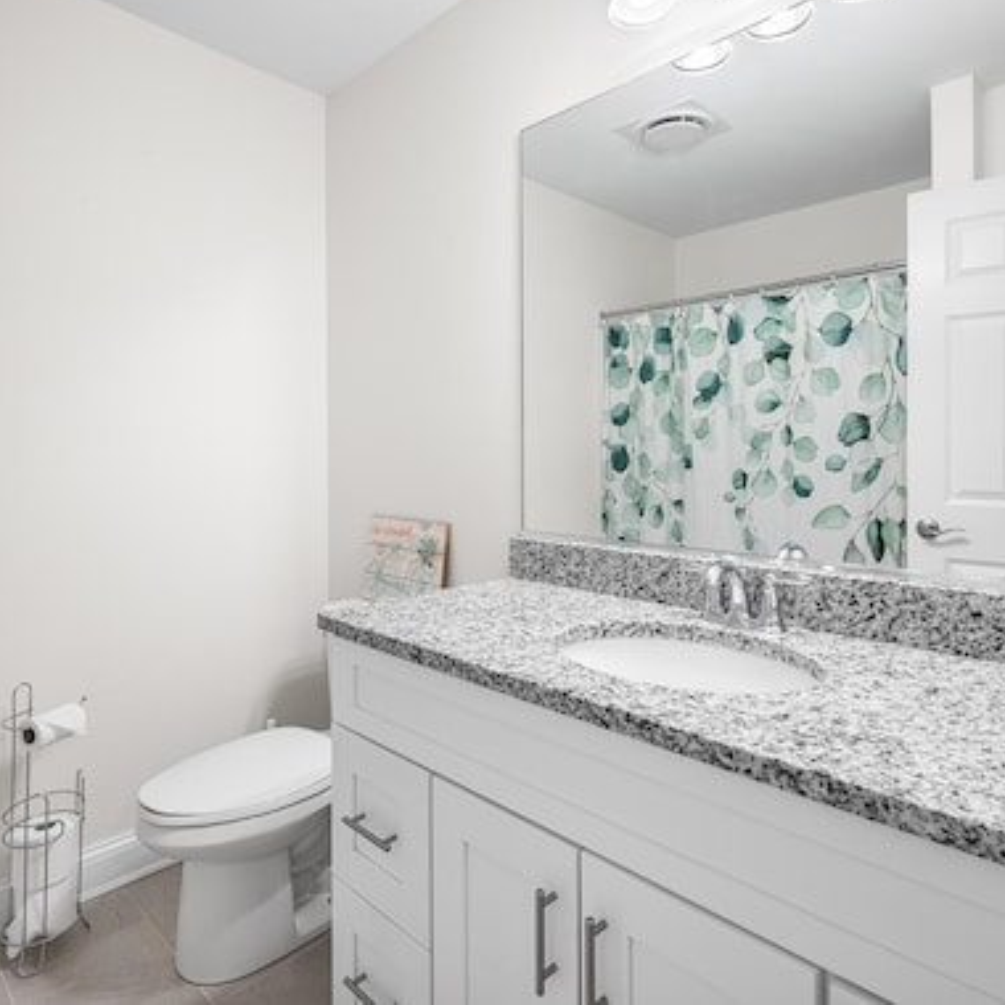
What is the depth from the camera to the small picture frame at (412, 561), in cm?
204.7
